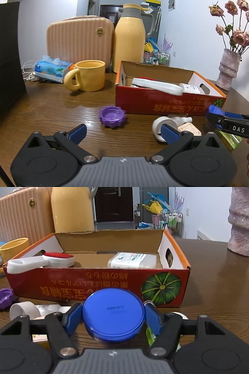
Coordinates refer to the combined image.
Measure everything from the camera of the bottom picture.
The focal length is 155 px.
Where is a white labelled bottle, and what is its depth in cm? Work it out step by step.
Position in the image: (132, 260)
Endpoints: (109, 260), (156, 260)
Span in pixels = 156 - 109 = 47 px
Actual span: about 9.1 cm
Distance = focal length * actual span / span in pixels = 155 * 9.1 / 47 = 30.0 cm
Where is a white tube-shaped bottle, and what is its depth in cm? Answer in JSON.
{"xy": [24, 309], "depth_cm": 17.5}
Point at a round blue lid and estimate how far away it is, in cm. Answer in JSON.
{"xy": [112, 314], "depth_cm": 13.2}
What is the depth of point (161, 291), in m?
0.215
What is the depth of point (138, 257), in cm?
29.3
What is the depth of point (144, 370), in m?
0.045
